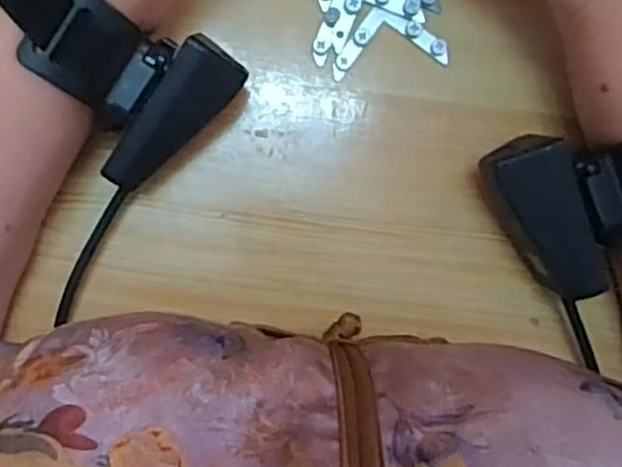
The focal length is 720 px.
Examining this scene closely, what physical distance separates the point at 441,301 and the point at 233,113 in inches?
5.15

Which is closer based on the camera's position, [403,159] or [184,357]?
[184,357]

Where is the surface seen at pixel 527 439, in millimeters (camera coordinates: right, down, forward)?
(62, 60, 214)

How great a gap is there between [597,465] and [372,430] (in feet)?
0.209

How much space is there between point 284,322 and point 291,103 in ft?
0.333

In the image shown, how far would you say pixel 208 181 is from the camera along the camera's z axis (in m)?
0.332

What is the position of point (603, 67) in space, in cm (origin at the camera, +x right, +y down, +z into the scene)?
(11.2, -6.4, 28.6)

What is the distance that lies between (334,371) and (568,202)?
130 mm

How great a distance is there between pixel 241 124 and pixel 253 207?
39 mm

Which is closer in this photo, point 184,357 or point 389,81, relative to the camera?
point 184,357

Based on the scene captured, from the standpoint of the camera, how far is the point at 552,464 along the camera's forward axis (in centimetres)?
20.9

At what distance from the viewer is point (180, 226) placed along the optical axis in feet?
1.093

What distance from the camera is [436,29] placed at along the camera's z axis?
339mm

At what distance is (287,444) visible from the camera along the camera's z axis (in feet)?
0.696

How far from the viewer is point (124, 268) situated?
0.333 metres

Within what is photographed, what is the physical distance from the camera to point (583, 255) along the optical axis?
1.013ft

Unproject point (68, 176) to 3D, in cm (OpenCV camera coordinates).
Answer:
(-10.9, -2.6, 31.7)

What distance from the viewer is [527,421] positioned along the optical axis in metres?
0.219

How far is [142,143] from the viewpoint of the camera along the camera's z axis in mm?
295

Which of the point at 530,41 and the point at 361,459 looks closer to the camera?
the point at 361,459

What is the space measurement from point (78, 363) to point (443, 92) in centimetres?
20.9
